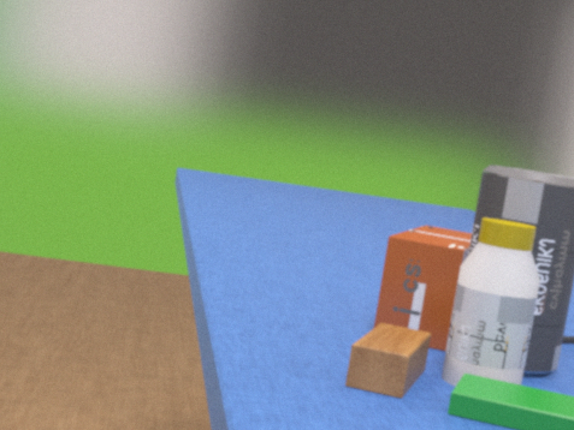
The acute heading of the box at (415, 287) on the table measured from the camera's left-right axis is 71°.
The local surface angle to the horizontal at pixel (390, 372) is 90°.
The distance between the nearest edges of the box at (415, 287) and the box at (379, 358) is 6.6 centimeters.
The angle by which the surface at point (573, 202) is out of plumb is 0°.
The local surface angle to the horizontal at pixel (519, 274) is 63°.
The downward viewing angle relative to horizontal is 6°.
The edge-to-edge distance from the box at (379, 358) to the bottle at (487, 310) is 1.0 centimeters.
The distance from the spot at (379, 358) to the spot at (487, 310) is 7.3 centimeters.
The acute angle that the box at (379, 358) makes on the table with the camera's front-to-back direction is 16°.
